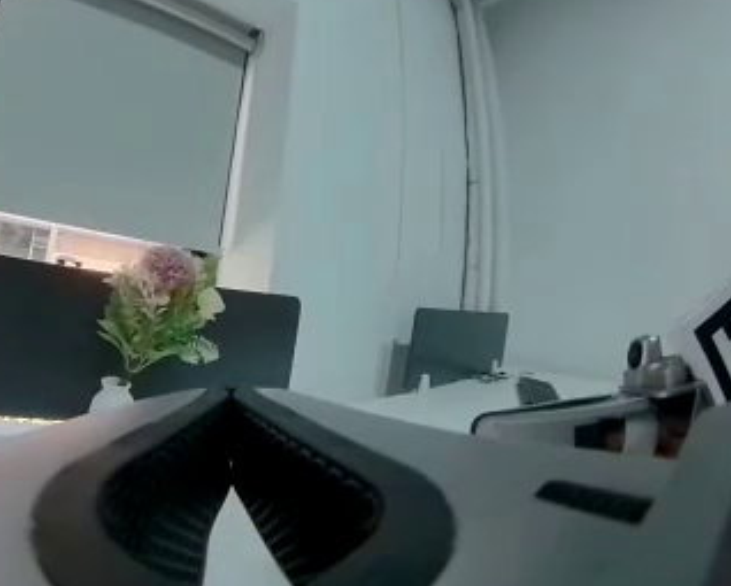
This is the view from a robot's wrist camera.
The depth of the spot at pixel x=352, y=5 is 35.5 in.
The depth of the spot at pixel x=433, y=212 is 51.3 in.
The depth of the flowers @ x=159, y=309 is 13.7 in.
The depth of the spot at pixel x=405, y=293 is 46.5 in.
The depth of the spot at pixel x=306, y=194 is 30.9 in.
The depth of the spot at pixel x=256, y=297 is 23.6 in.
